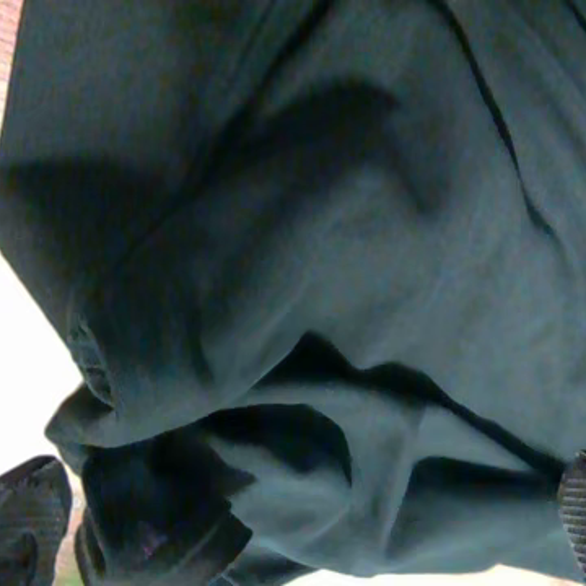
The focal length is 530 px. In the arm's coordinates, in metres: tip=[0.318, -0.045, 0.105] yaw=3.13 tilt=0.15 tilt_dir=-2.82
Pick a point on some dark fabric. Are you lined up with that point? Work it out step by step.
Dark fabric: pixel (415, 235)
Spot straight below the gripper: (274, 287)
Error right in the picture ≈ 0.050 m
Error up in the picture ≈ 0.015 m
Picture right, in the arm's axes = (cos(yaw), sin(yaw)) = (cos(3.13), sin(3.13)) = (-1.000, 0.012)
Picture up, in the arm's axes = (-sin(yaw), cos(yaw)) = (-0.012, -1.000)
Move = error right × picture right + error up × picture up = 0.050 × (-1.000, 0.012) + 0.015 × (-0.012, -1.000) = (-0.050, -0.014) m
Target = tip + move = (0.318, -0.045) + (-0.050, -0.014) = (0.268, -0.059) m
Length of the move = √((-0.050)² + (-0.014)²) = 0.052 m
Lined up (within 0.02 m)? 0.052 ≥ 0.02, so no
